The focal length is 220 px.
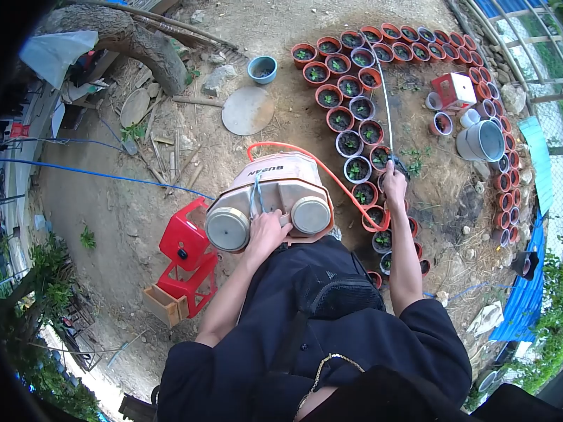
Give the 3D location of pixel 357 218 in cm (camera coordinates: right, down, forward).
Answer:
(51.7, 5.2, 141.0)

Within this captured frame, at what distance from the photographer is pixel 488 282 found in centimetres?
135.9

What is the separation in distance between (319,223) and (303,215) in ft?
0.166

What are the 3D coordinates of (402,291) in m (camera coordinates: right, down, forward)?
(0.277, 0.190, 0.424)

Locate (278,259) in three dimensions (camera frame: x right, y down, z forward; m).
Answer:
(-0.008, 0.123, 0.548)

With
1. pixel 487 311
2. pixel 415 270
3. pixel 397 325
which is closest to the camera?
pixel 397 325

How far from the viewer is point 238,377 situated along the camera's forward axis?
195 mm

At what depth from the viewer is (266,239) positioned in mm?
505

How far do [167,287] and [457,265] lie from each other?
86.75 inches

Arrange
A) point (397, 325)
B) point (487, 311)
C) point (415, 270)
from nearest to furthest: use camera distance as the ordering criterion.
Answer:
point (397, 325) → point (415, 270) → point (487, 311)

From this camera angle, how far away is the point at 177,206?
1460 mm

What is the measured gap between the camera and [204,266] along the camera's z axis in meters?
1.333

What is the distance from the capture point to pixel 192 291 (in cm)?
115.6

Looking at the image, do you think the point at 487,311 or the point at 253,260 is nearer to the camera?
the point at 253,260

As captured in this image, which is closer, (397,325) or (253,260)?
(397,325)

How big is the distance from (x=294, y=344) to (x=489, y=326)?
312.1 centimetres

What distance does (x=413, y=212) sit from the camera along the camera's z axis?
1.378 meters

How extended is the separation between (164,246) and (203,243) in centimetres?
23.6

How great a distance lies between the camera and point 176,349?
287mm

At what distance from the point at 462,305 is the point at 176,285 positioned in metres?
2.460

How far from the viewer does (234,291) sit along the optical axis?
1.456ft

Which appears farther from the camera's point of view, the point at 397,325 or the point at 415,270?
the point at 415,270

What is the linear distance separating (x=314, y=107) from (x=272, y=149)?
15.92 inches
